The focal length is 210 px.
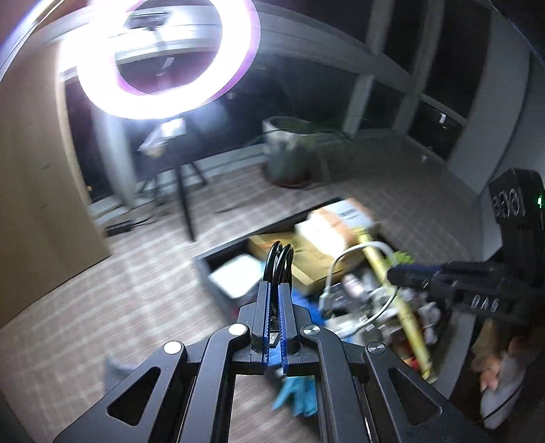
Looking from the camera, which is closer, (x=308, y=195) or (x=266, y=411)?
(x=266, y=411)

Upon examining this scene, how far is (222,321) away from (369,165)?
724 mm

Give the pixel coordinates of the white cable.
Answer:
(383,246)

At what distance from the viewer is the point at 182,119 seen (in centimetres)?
28.9

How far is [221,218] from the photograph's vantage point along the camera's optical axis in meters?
0.422

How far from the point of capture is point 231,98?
1.475 ft

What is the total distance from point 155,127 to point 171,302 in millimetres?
294

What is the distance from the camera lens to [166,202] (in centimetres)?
43.3

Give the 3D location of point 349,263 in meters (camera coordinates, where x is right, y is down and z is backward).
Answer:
(0.125, 0.052, -0.323)

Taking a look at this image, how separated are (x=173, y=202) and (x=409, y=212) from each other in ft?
2.134

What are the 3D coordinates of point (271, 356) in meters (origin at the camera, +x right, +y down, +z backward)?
(-0.002, 0.154, -0.225)

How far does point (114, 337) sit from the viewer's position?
0.225 metres

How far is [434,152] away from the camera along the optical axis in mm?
1070

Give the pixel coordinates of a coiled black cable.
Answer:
[280, 261]

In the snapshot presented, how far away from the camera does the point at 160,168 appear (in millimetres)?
448

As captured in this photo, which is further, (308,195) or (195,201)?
(308,195)

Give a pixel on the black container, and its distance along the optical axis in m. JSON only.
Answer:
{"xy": [218, 254], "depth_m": 0.314}

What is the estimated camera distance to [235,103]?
469 millimetres

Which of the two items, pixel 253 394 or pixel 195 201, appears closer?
pixel 253 394

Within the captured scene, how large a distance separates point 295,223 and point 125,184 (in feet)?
1.224
